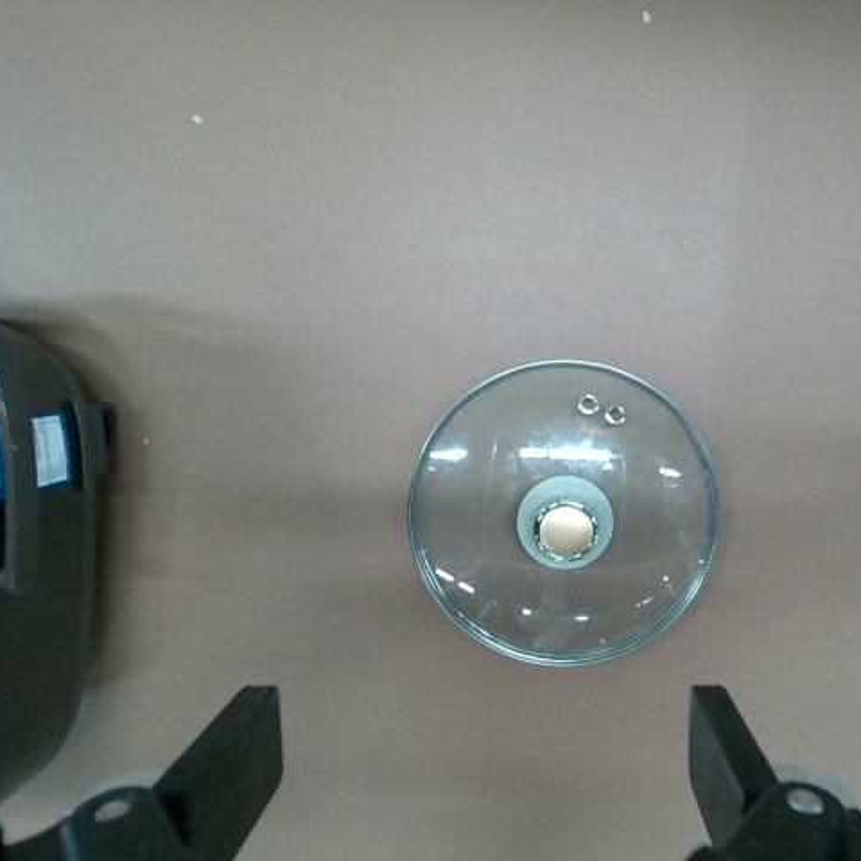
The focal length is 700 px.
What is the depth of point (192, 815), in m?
0.114
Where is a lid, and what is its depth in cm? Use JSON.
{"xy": [564, 492], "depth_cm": 50.7}
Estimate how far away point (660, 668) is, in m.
0.555
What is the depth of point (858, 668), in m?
0.554
